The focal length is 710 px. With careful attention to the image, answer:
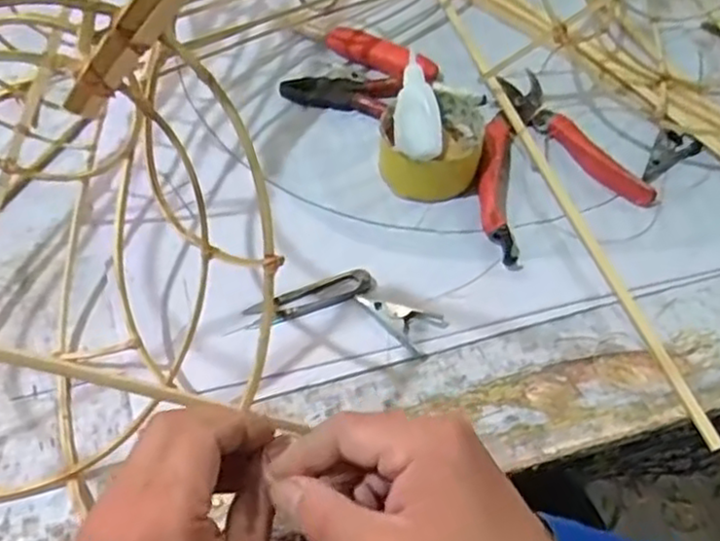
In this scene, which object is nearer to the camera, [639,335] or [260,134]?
[639,335]

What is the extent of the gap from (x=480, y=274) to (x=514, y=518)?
255 millimetres

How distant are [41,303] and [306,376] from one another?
0.659ft

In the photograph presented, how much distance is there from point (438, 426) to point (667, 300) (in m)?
0.300

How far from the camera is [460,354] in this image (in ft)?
1.624

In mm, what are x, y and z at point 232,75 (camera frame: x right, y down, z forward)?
(-114, -174, 636)

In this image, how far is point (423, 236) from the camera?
1.799 feet

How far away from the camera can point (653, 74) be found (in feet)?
2.050

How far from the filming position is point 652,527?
1.121 m

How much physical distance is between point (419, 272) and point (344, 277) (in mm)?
57

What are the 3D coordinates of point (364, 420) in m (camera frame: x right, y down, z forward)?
(0.002, 0.064, 0.303)

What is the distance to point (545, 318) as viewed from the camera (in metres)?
0.507

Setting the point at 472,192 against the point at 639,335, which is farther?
the point at 472,192

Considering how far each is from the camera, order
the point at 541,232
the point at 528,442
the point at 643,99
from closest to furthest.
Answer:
1. the point at 528,442
2. the point at 541,232
3. the point at 643,99

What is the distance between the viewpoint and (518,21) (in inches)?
26.46

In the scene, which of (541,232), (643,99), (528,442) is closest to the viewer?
(528,442)

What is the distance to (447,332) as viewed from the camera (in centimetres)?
49.9

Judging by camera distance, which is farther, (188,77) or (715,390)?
(188,77)

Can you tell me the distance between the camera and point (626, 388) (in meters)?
0.486

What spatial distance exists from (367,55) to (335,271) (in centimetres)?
22.1

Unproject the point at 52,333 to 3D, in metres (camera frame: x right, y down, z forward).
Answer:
(-0.213, 0.044, 0.492)

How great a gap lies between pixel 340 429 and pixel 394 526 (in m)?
0.046

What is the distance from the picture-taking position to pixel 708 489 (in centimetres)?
112.9
